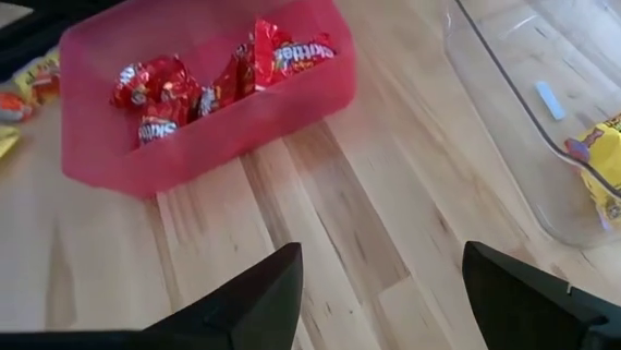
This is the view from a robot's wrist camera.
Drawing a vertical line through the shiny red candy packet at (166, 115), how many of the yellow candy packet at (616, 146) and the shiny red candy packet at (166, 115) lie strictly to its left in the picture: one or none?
none

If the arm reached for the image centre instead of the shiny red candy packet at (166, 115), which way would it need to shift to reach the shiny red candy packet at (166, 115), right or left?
left

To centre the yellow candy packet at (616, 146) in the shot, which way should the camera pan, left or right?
right

